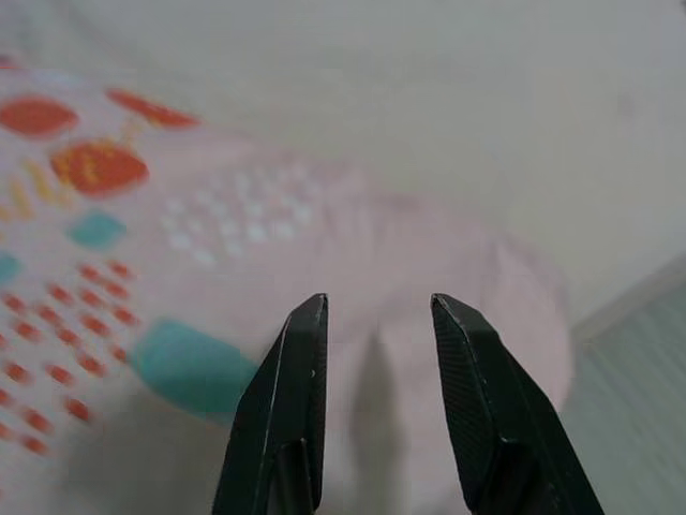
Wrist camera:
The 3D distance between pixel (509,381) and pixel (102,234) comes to 146 mm.
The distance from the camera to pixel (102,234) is 158 mm.
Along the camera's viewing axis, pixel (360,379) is 153 mm out.
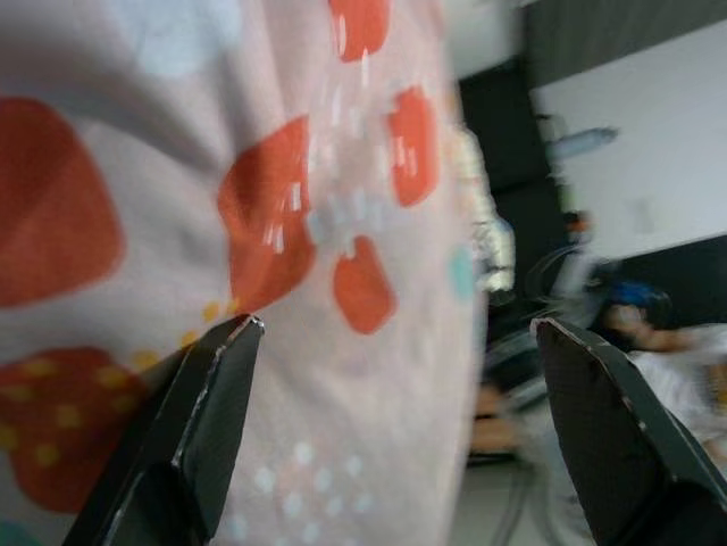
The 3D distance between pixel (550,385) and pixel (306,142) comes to 83 mm.
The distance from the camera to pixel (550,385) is 103 mm.
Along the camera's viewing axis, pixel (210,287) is 96 mm out.
